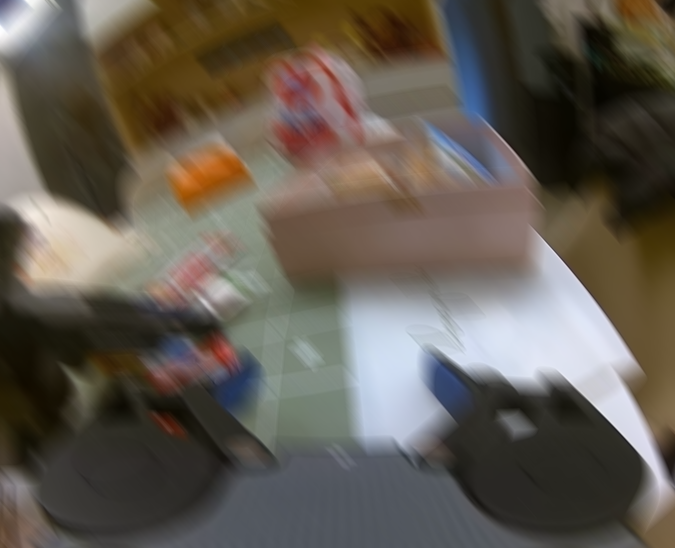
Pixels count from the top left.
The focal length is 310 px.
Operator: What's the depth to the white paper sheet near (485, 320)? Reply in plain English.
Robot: Close to 17.6cm.
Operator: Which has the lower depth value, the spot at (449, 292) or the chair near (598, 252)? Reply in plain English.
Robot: The nearer one is the spot at (449, 292).
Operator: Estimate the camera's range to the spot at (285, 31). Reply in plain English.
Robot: 120.3cm from the camera.
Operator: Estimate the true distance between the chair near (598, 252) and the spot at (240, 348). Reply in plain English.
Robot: The distance is about 56.7cm.
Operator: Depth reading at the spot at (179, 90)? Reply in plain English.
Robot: That's 133.6cm.
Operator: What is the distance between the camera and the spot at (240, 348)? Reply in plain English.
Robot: I'd say 21.2cm.
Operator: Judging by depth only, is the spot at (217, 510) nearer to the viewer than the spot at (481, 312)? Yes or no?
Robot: yes
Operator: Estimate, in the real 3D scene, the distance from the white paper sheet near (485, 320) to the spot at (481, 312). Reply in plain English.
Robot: ~0.7cm
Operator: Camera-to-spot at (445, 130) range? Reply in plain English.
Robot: I'd estimate 32.1cm.
